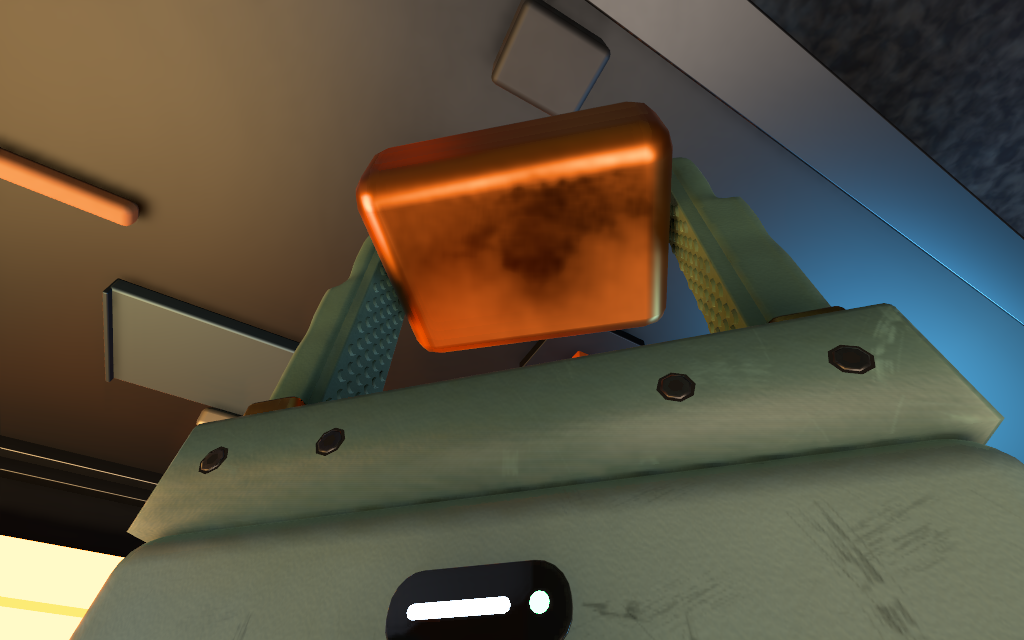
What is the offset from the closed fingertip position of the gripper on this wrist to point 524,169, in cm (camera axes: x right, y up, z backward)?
(-0.1, 0.4, 4.2)

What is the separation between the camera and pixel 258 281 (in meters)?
0.534

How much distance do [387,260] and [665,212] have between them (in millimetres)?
75

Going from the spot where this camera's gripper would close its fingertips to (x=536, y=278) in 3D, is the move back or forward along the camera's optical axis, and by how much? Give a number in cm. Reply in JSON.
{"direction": "back", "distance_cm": 2.2}

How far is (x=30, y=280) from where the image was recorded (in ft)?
1.758

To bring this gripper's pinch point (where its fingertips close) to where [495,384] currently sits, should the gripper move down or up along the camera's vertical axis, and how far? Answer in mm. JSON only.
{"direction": "down", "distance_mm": 41}

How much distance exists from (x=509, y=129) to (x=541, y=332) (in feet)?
0.194

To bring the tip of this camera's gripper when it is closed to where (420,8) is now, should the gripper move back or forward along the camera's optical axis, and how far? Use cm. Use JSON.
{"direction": "forward", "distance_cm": 20.7}

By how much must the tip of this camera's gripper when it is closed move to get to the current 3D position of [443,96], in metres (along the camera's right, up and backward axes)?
(-0.065, 0.165, -0.249)

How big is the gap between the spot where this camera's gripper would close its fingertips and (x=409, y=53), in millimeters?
310

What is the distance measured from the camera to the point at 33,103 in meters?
0.405

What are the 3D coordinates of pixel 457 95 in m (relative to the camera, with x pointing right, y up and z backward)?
(-0.048, 0.198, -0.398)

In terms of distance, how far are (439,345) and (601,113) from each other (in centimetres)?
8.2

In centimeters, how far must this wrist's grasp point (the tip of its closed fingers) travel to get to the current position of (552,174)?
4.2

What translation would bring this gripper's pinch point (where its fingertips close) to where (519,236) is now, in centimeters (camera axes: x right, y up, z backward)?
(-0.2, -1.0, 3.1)

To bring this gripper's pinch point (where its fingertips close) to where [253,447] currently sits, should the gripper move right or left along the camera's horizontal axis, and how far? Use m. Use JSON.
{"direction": "left", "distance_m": 0.045}

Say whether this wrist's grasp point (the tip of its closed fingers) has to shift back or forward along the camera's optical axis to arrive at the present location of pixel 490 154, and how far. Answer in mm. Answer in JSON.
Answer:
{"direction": "back", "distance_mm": 40}

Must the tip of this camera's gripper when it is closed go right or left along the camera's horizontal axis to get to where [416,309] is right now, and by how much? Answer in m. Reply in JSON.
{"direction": "left", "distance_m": 0.033}

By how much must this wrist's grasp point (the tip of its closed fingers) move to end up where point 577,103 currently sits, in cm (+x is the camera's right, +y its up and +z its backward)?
(4.8, 14.0, -21.0)

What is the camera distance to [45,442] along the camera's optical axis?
76.0 cm
